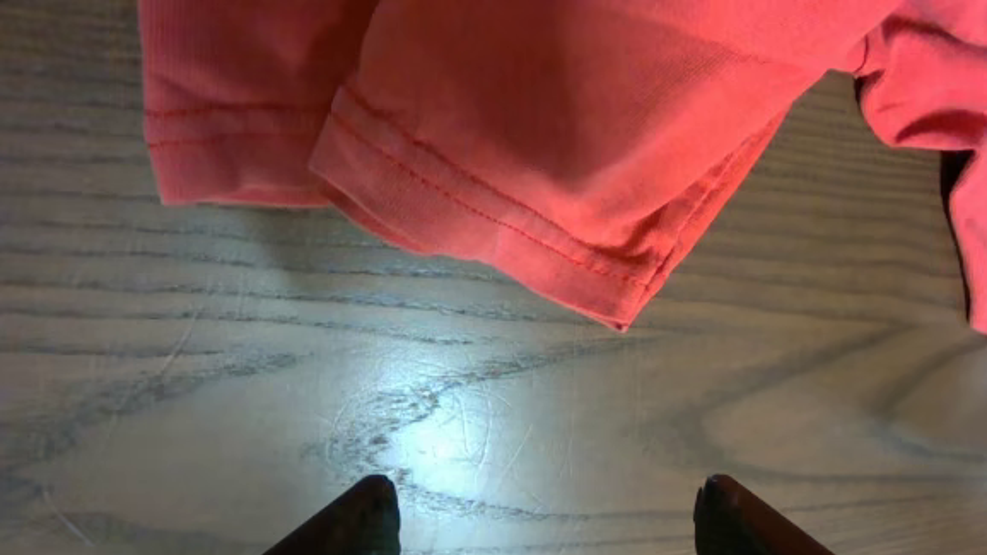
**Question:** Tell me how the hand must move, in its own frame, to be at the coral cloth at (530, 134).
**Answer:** Left by 0.4 centimeters, up by 5.3 centimeters, forward by 5.5 centimeters.

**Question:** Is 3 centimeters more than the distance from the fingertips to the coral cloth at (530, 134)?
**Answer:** No.

